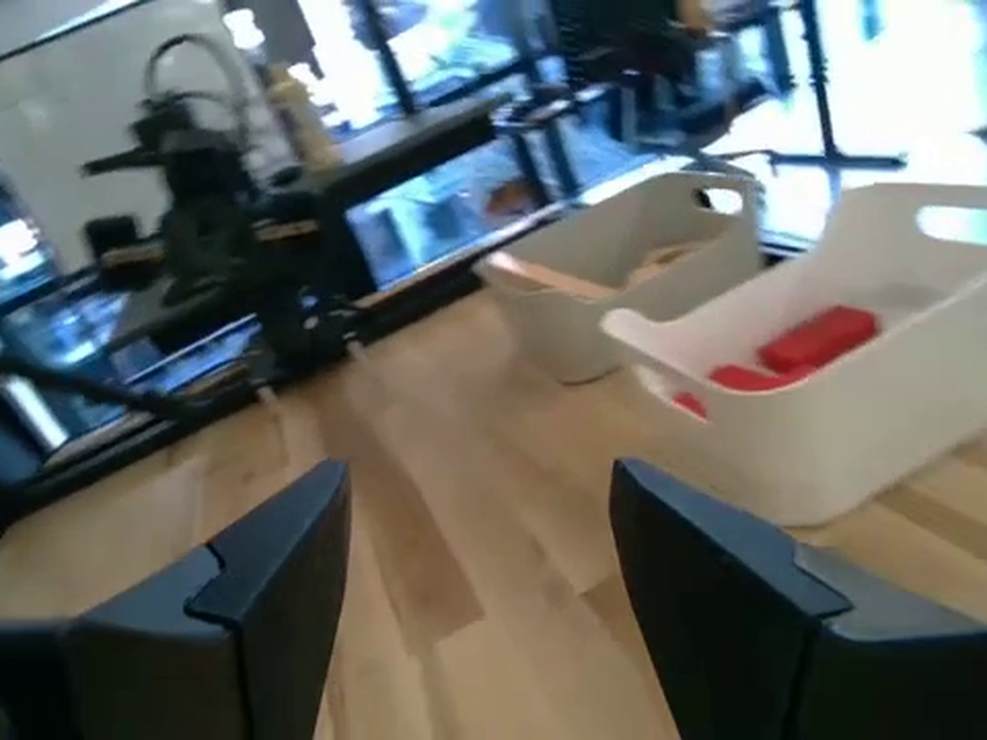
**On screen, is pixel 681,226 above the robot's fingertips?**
Yes

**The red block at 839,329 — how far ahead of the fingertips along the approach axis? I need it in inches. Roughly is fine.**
11 in

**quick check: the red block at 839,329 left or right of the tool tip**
Right

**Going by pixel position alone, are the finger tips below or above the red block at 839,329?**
Below

